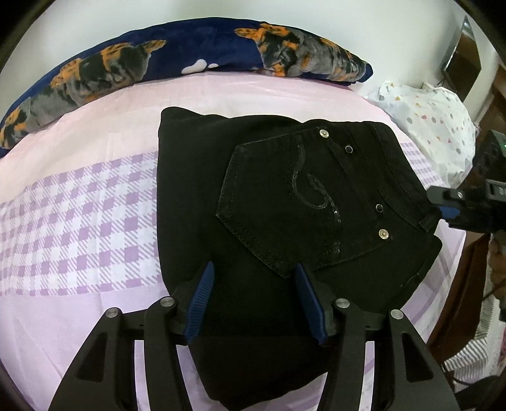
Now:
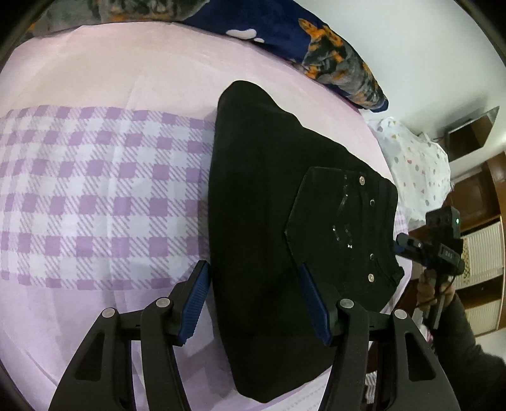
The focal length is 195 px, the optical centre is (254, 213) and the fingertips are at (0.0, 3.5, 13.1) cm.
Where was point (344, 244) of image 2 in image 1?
[319, 205]
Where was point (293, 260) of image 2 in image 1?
[236, 239]
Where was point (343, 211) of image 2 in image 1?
[304, 171]
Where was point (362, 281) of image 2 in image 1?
[371, 240]
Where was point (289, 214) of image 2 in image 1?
[218, 198]
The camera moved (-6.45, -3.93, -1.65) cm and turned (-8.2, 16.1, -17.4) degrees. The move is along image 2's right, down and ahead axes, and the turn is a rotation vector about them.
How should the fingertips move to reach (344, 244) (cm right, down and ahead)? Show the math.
Match in image 1: (319, 205)
Lens distortion: too large to triangulate
Depth: about 16.3 cm
Right of the camera: about 8.3 cm
Down from the camera: about 2.8 cm
From the fingertips = (right, down, depth) - fingertips = (8.3, 2.8, 16.3) - (0.0, 3.5, 13.1) = (8.3, -0.7, 3.2) cm
Between the fingers? no
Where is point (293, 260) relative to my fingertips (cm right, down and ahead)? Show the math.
Match in image 1: (236, 239)
Lens distortion: small
With the camera's turn undone = (236, 239) rotated by (8.2, -16.1, 17.4) degrees = (176, 196)
Shift in x = 176 - 293 = -117 px
Pixels from centre = 176 - 254 = -78 px
Depth = (focal length * move right - pixels from centre * move ahead) / shift = (195 * (-6.45) - (-78) * (-1.65)) / (-117) = (-1257.75 - 128.7) / (-117) = -1386.45 / (-117) = 11.8 cm
Right of the camera = (x - centre x) * depth / focal length = (293 - 254) * 11.8 / 195 = 2.4 cm
Down from the camera = (y - centre y) * depth / focal length = (260 - 213) * 11.8 / 195 = 2.8 cm
From the fingertips = (right, down, depth) - fingertips = (2.4, 2.8, 11.8) - (0.0, 3.5, 13.1) = (2.4, -0.7, -1.3) cm
Between the fingers? maybe
